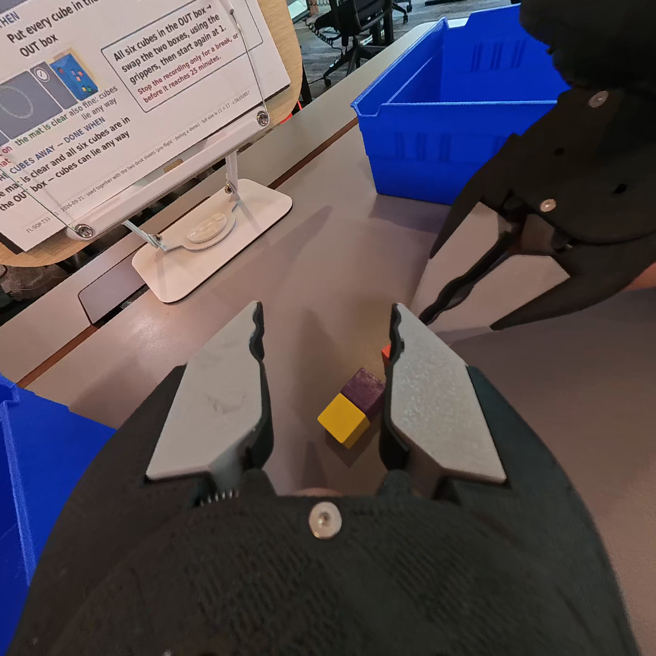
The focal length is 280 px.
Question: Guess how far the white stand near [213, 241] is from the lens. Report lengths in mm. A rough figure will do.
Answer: Approximately 379 mm

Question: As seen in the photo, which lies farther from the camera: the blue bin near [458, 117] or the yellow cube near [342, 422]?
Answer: The blue bin

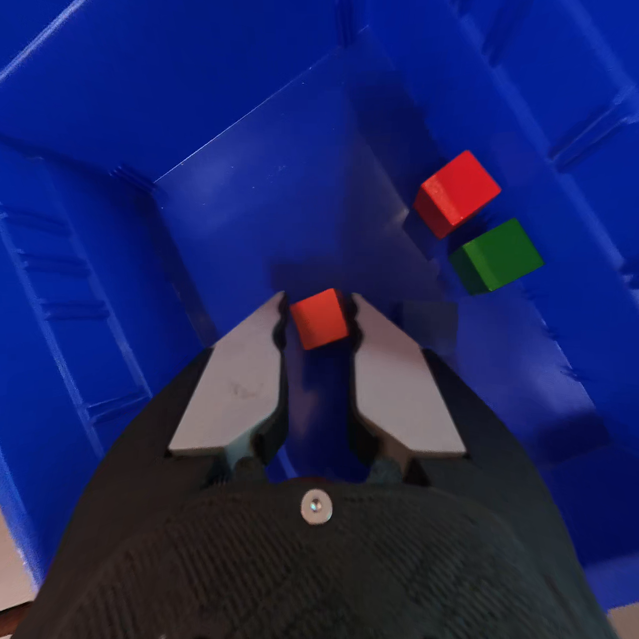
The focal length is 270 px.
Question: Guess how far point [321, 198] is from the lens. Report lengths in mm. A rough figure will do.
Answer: Approximately 162 mm

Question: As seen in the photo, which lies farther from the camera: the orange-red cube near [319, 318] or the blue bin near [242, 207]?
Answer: The blue bin

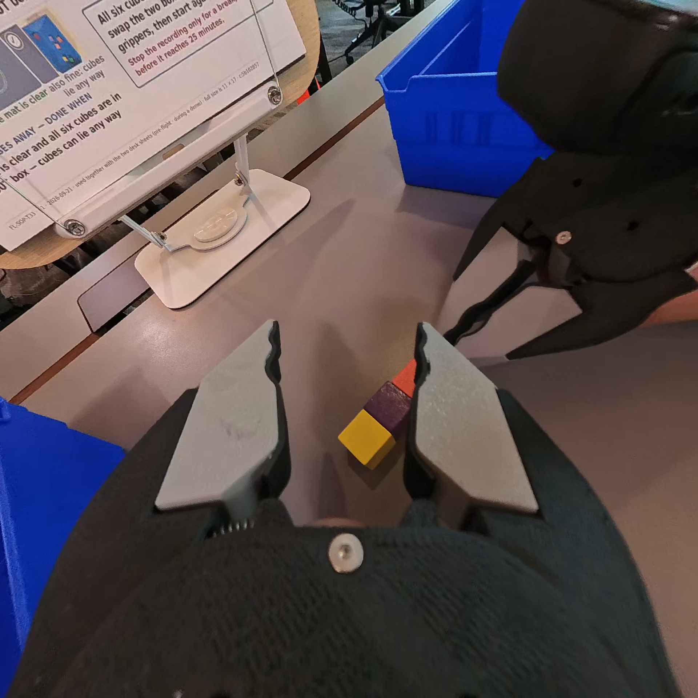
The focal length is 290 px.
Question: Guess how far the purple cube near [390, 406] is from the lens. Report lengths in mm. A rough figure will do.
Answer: Approximately 189 mm

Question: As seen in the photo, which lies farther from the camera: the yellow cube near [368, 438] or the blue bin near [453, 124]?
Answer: The blue bin

